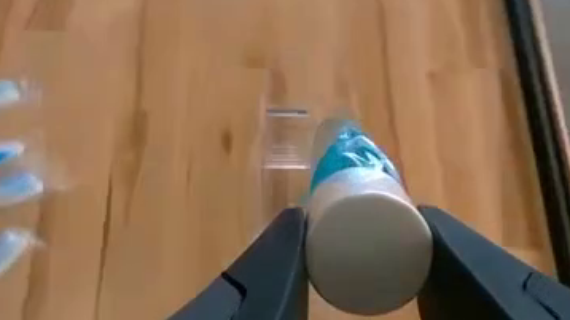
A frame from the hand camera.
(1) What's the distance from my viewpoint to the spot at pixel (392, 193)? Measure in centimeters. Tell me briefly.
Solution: Maybe 9.1cm.
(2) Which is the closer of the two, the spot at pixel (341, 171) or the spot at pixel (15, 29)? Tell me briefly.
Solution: The spot at pixel (341, 171) is in front.
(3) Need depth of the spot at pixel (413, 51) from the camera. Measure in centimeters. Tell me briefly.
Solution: 46.7cm from the camera.
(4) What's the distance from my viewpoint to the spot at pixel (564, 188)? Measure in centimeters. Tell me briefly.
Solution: Roughly 44.0cm from the viewpoint.
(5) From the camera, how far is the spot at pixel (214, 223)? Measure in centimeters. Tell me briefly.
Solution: It's about 38.9cm away.
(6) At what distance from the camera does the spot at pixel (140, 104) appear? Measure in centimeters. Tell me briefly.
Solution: Its depth is about 40.7cm.
